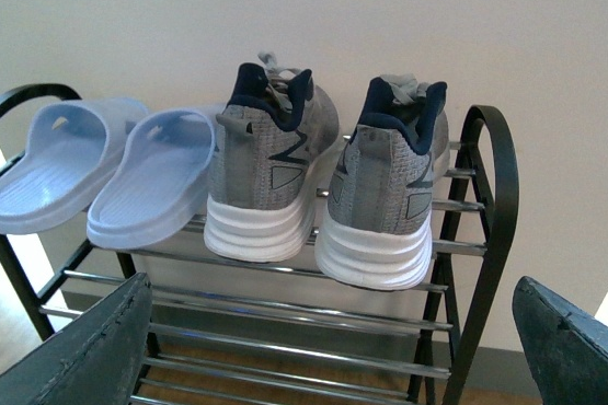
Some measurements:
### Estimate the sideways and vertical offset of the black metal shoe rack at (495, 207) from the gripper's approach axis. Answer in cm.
Right by 12.1 centimeters; down by 8.2 centimeters.

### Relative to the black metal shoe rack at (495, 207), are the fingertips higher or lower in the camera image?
Lower.

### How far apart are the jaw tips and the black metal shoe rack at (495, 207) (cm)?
22.0 centimeters.

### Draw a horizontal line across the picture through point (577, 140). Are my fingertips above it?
No.

